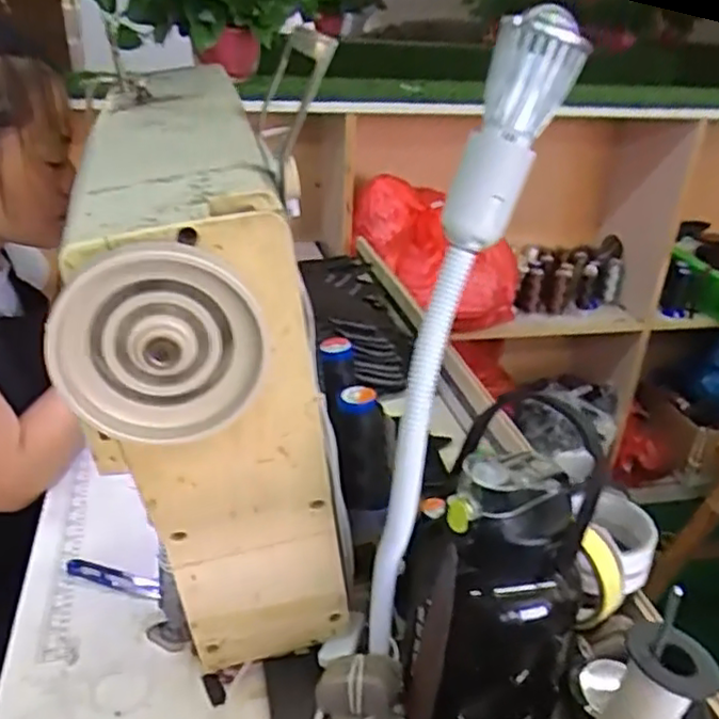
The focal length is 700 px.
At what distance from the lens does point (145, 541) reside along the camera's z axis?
74.3 cm

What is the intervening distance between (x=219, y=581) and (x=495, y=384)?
147.6 cm

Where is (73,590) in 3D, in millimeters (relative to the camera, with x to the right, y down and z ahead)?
(-281, 227, 674)

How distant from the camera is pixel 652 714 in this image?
0.449 metres

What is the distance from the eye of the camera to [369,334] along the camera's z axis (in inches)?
44.34

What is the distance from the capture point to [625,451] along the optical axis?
2.056 meters

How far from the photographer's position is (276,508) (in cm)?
51.6

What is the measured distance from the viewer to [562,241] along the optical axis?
7.766 feet

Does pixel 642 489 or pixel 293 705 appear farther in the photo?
pixel 642 489

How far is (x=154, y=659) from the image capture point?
603mm

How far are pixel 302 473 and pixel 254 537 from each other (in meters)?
0.077

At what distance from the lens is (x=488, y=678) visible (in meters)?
0.534

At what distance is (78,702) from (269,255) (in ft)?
1.361

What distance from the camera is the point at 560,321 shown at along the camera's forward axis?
1886 mm

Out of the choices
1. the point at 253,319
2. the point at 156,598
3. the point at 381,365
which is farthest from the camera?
the point at 381,365

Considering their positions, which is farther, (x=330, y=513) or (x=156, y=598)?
(x=156, y=598)

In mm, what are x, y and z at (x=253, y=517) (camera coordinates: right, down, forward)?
(-79, 118, 516)

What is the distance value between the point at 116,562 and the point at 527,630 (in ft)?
1.407

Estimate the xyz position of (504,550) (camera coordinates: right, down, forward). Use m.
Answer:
(0.096, 0.127, 0.463)

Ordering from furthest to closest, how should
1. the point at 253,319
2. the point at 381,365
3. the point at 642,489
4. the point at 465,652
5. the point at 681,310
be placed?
the point at 642,489, the point at 681,310, the point at 381,365, the point at 465,652, the point at 253,319

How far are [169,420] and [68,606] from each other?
1.214ft

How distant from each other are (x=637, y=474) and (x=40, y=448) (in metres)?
1.906

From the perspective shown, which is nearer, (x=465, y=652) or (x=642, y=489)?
(x=465, y=652)
